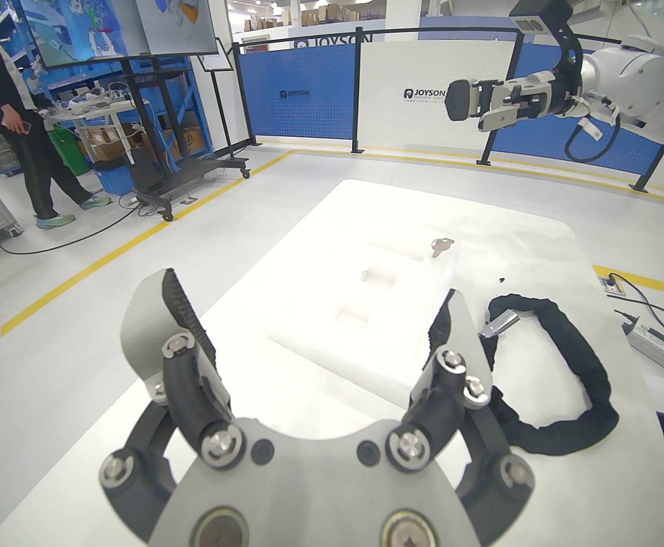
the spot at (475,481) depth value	7 cm
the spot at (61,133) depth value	268 cm
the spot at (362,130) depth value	287 cm
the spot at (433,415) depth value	7 cm
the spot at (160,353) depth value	8 cm
